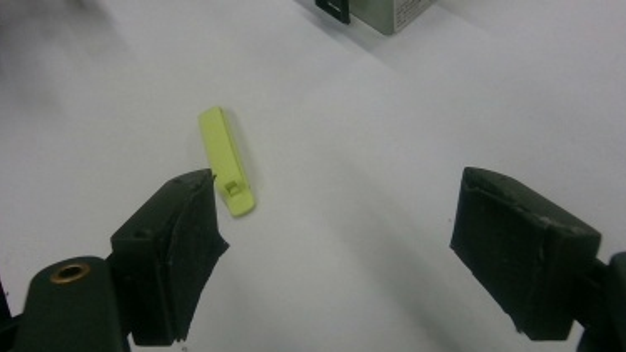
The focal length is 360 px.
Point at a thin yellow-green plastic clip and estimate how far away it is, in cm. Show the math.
Position in the image: (222, 154)
Endpoints: (211, 167), (239, 157)
Span in pixels = sqrt((239 - 211)**2 + (167 - 157)**2) = 30 px
Real span ~ 1.5 cm
Distance = focal length * real span / span in pixels = 360 * 1.5 / 30 = 18.0 cm
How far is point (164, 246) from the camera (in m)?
0.070
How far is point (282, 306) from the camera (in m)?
0.151
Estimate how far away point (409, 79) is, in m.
0.183
